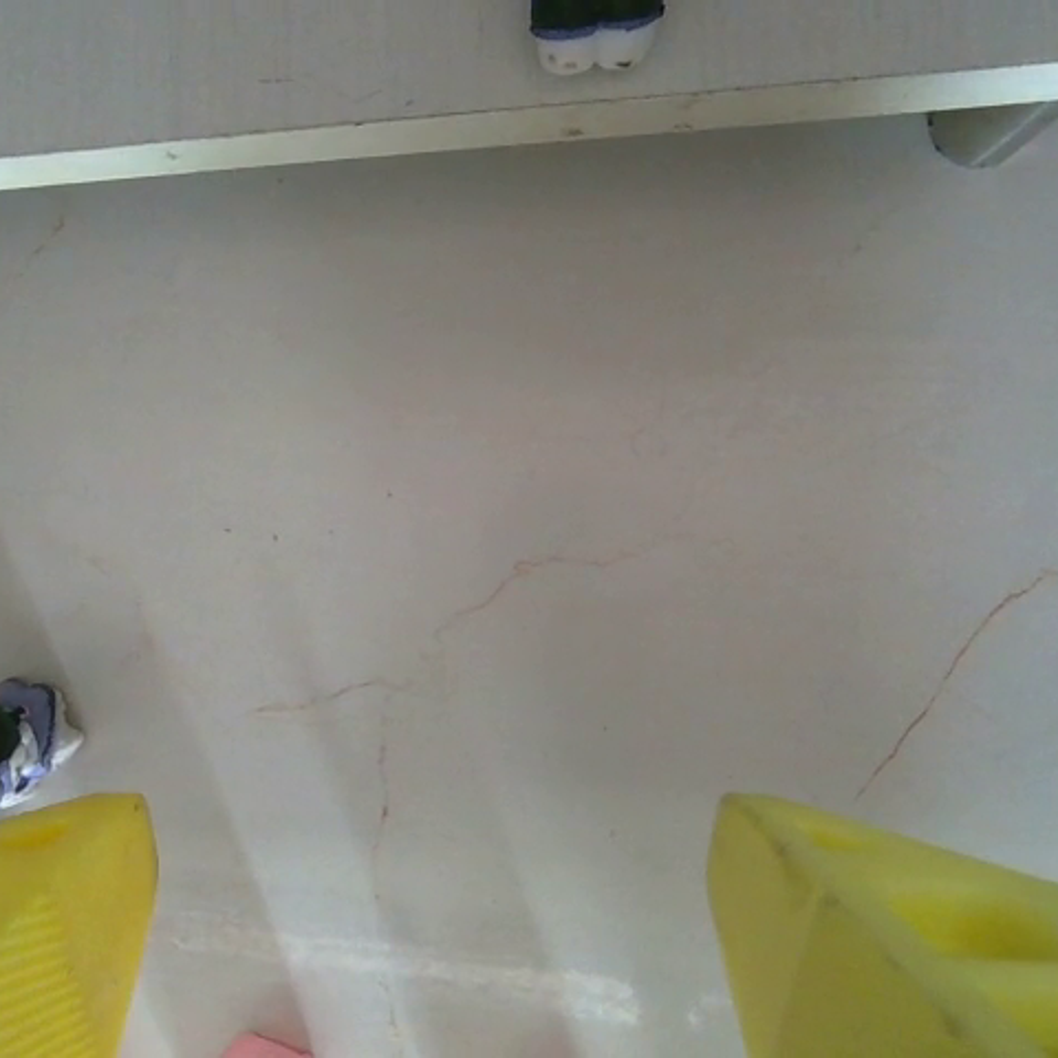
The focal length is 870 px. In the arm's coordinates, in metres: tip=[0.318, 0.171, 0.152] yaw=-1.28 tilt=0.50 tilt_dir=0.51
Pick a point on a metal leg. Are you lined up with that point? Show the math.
Metal leg: pixel (986, 137)
Going straight down, the gripper lands at: (492, 665)
Gap right in the picture ~ 0.116 m
Gap up in the picture ~ 0.127 m
Picture right, in the arm's axes = (cos(yaw), sin(yaw)) = (cos(-1.28), sin(-1.28)) = (0.287, -0.958)
Picture up, in the arm's axes = (-sin(yaw), cos(yaw)) = (0.958, 0.287)
Move = gap right * picture right + gap up * picture up = 0.116 * (0.287, -0.958) + 0.127 * (0.958, 0.287) = (0.155, -0.075) m
Goal = tip + move = (0.318, 0.171) + (0.155, -0.075) = (0.473, 0.096) m
Distance to move = sqrt(0.155**2 + (-0.075)**2) = 0.172 m
Lined up (within 0.02 m)? 0.172 >= 0.02, so no
